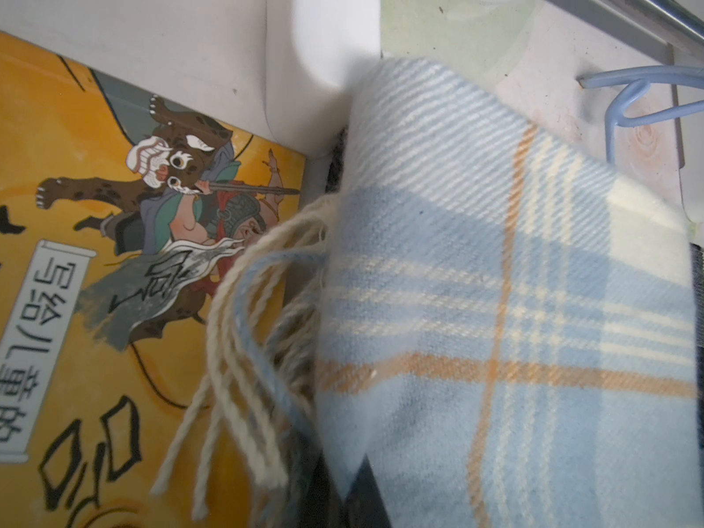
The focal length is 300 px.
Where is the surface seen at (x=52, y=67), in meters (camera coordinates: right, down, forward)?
(-0.096, -0.059, 0.095)

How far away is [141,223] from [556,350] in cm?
14.5

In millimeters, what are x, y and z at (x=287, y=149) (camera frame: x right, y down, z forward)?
(-27, -44, 125)

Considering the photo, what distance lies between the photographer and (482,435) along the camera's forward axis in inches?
3.56

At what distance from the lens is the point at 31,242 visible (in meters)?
0.084

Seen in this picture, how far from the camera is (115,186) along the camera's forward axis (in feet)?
0.316

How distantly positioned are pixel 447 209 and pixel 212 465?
10.4cm

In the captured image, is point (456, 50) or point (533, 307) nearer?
point (533, 307)

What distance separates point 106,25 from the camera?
106 mm

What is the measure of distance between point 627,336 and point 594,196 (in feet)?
0.168

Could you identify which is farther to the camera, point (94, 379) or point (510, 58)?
point (510, 58)

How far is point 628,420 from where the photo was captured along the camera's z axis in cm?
11.0

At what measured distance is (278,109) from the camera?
11.6 centimetres

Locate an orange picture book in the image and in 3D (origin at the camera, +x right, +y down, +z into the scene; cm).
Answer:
[44,273], at (-9.0, 0.3, 8.4)

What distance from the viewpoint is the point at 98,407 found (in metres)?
0.082

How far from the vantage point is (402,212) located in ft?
0.272

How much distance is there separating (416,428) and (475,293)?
0.042 metres

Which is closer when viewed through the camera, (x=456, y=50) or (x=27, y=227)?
(x=27, y=227)
